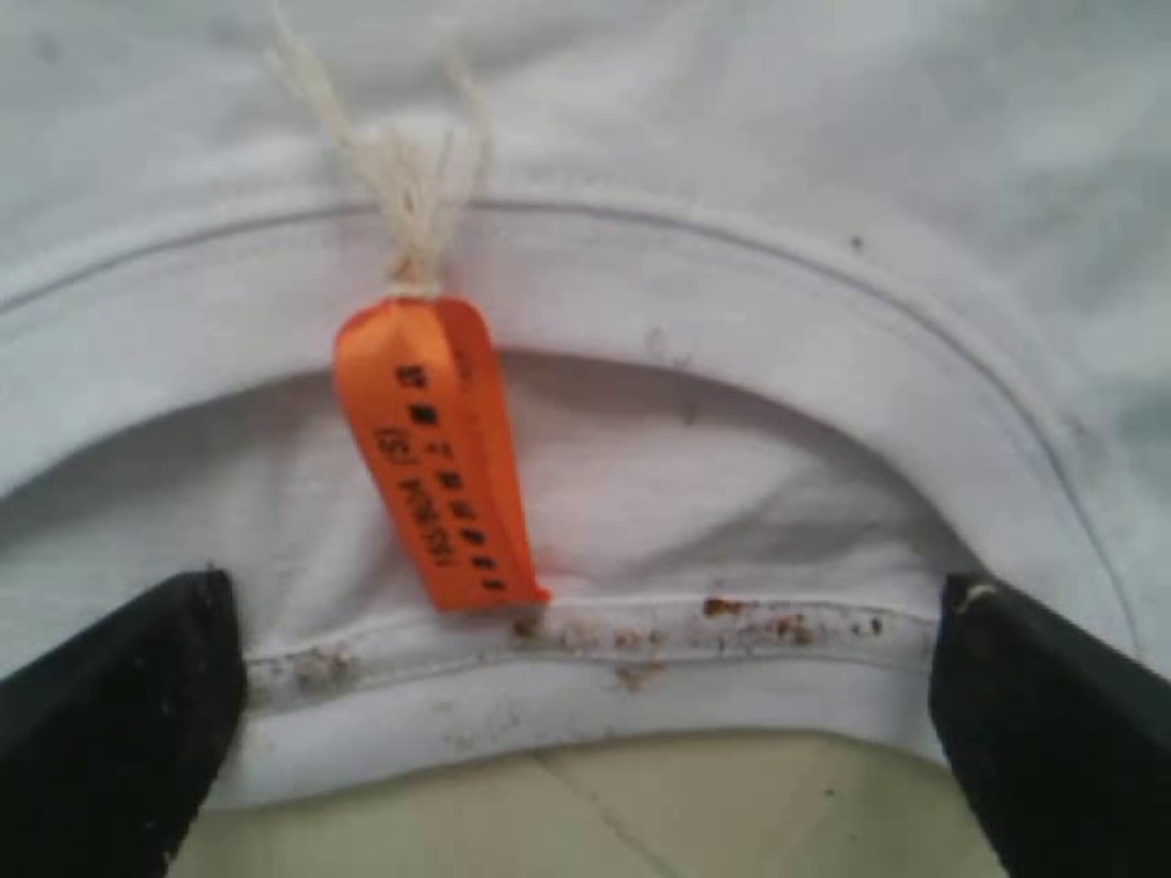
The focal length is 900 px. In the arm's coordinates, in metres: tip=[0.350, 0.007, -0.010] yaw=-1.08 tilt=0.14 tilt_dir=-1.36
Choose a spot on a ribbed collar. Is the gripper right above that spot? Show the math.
Ribbed collar: pixel (732, 275)
Going straight down, the gripper lands at: (584, 593)
Gap right in the picture ≈ 0.019 m
Gap up in the picture ≈ 0.046 m
Picture right, in the arm's axes = (cos(yaw), sin(yaw)) = (cos(-1.08), sin(-1.08)) = (0.471, -0.882)
Picture up, in the arm's axes = (-sin(yaw), cos(yaw)) = (0.882, 0.471)
Move = gap right × picture right + gap up × picture up = 0.019 × (0.471, -0.882) + 0.046 × (0.882, 0.471) = (0.050, 0.005) m
Target = tip + move = (0.350, 0.007) + (0.050, 0.005) = (0.400, 0.012) m
Length of the move = √(0.050² + 0.005²) = 0.050 m
Lined up (within 0.02 m)? 0.050 ≥ 0.02, so no
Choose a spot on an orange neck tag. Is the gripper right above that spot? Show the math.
Orange neck tag: pixel (440, 458)
Going straight down, the gripper lands at: (584, 593)
Gap right in the picture ≈ -0.019 m
Gap up in the picture ≈ 0.030 m
Picture right, in the arm's axes = (cos(yaw), sin(yaw)) = (cos(-1.08), sin(-1.08)) = (0.471, -0.882)
Picture up, in the arm's axes = (-sin(yaw), cos(yaw)) = (0.882, 0.471)
Move = gap right × picture right + gap up × picture up = -0.019 × (0.471, -0.882) + 0.030 × (0.882, 0.471) = (0.018, 0.031) m
Target = tip + move = (0.350, 0.007) + (0.018, 0.031) = (0.368, 0.038) m
Length of the move = √(0.018² + 0.031²) = 0.036 m
Lined up (within 0.02 m)? 0.036 ≥ 0.02, so no
